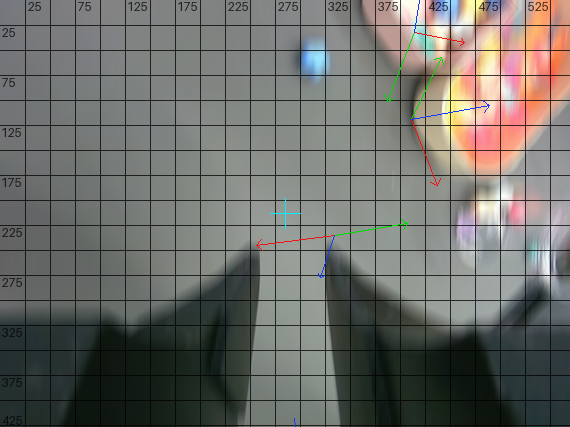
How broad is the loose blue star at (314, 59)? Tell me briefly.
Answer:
The real width of the loose blue star at (314, 59) is roughly 1 inch.
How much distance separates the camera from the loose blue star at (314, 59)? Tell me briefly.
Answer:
The camera sees the loose blue star at (314, 59) at a depth of 10 inches.
